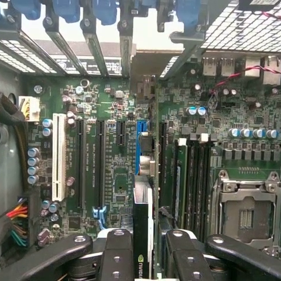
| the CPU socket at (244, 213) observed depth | 0.246 meters |
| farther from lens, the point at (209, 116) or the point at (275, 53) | the point at (209, 116) |
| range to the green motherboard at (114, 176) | 0.238 meters |
